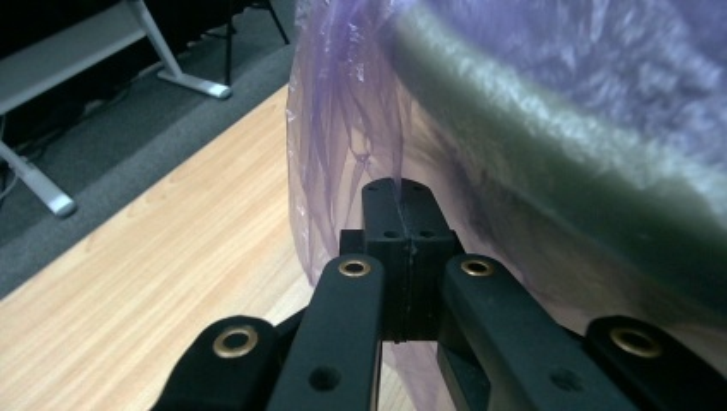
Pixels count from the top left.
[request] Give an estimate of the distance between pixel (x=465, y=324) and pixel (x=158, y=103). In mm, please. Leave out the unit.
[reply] 2005
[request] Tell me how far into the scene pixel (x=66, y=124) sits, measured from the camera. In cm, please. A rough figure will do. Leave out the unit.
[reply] 167
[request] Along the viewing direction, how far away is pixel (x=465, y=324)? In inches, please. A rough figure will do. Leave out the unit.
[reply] 3
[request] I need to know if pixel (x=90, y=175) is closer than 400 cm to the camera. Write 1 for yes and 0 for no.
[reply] 1
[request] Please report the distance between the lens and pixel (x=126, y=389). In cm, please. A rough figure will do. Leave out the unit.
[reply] 23
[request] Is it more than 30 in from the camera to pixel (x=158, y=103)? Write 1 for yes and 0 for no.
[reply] 1
